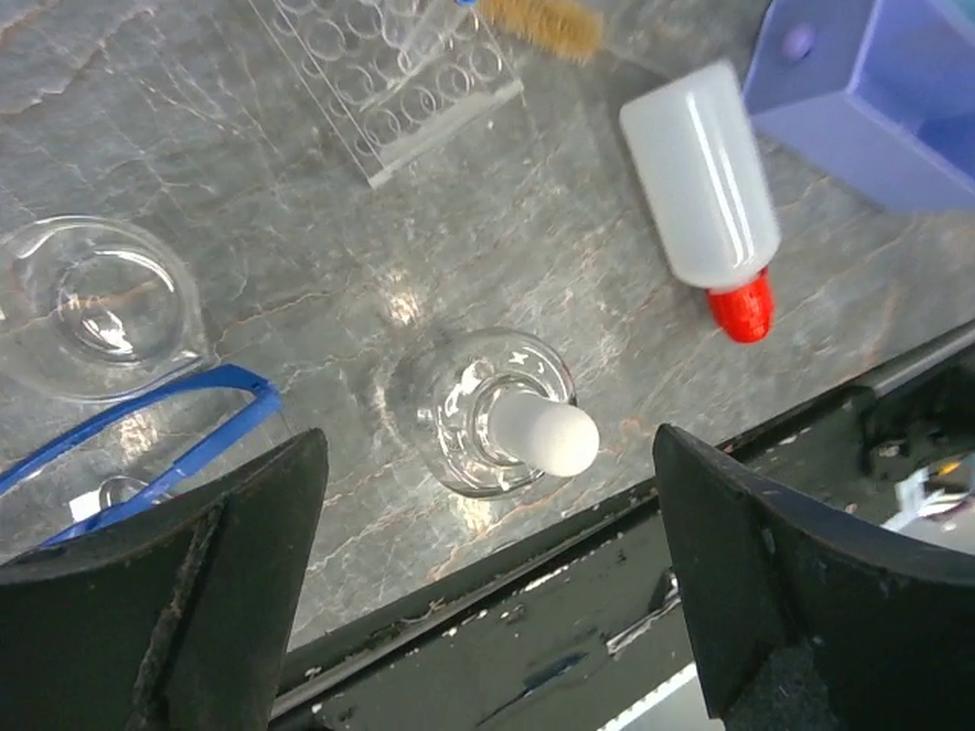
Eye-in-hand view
Suppose a fan blew on the bottle at (689, 136) from the side that faces away from the centre of the picture. Which way would it get pushed, left or right? Format: JSON Answer: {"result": "left"}
Which way, left or right, should a helper shove the bottle at (689, 136), as seen by the camera, so the gap between it and the gripper shrinks? Format: JSON Answer: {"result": "left"}
